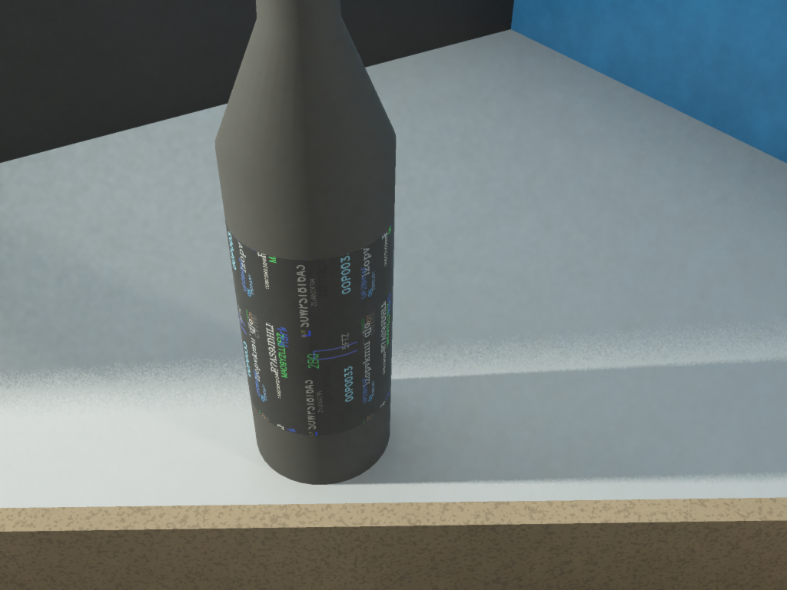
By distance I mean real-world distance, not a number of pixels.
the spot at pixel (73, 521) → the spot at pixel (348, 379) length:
18.4 centimetres.
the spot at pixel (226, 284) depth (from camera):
55.4 centimetres.
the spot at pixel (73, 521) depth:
20.6 centimetres.
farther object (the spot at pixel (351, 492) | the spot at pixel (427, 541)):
The spot at pixel (351, 492).
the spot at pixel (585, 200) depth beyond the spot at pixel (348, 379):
26.8 centimetres.
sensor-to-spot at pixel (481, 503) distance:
21.3 centimetres.
